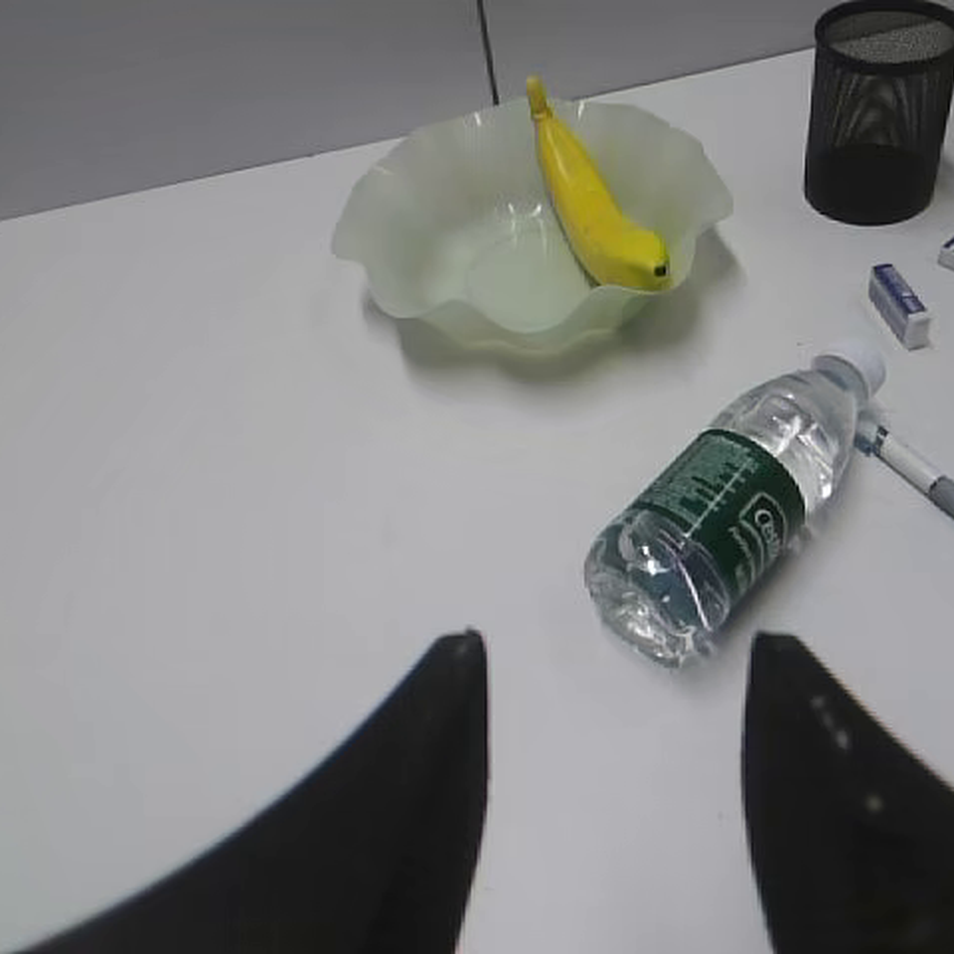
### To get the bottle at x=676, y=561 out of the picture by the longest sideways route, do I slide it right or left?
left

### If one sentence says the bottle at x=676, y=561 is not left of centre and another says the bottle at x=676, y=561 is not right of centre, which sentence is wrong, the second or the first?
the second

